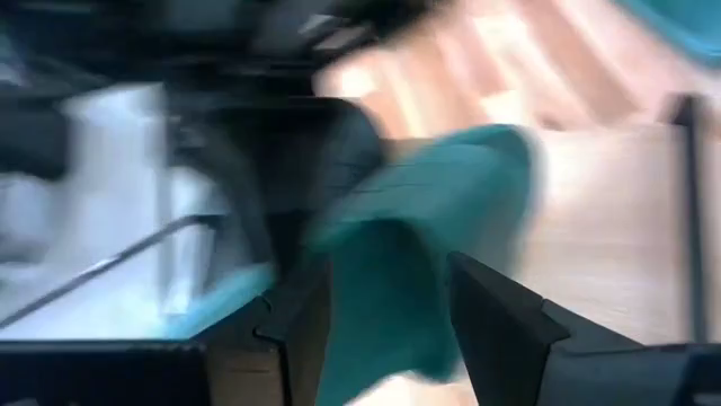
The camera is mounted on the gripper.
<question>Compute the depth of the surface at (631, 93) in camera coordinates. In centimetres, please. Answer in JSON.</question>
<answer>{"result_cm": 38.8}</answer>
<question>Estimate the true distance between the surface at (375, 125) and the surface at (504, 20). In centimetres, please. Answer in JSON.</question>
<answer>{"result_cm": 29.7}</answer>
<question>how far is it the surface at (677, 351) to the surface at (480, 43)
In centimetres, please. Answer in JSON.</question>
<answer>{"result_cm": 52.7}</answer>
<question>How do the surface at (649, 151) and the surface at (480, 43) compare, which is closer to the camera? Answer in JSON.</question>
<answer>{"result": "surface at (649, 151)"}</answer>
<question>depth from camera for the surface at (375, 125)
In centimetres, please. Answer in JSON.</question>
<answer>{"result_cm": 32.5}</answer>
